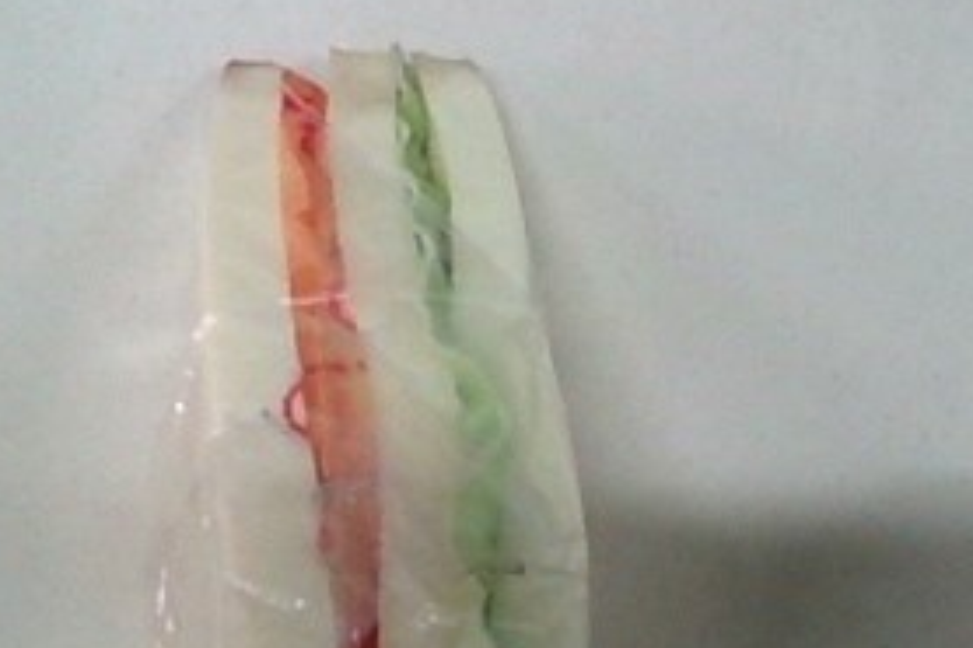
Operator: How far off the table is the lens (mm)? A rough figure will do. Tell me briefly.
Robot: The camera is at 247mm.
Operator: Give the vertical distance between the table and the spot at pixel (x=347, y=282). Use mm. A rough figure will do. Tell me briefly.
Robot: It's 83mm up.
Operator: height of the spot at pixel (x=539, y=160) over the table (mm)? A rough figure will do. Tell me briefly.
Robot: It's 0mm up.
